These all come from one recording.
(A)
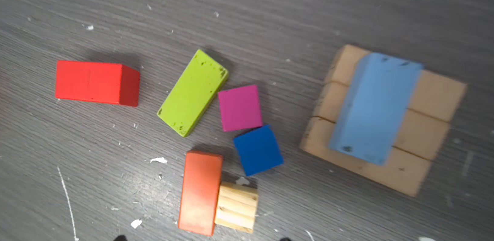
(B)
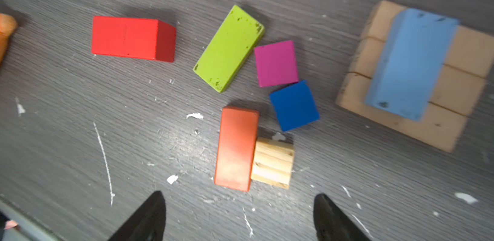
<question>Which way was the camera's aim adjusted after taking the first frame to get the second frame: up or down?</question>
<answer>Down.</answer>
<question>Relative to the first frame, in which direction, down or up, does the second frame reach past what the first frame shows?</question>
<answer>Down.</answer>
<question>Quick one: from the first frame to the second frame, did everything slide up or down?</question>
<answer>Up.</answer>
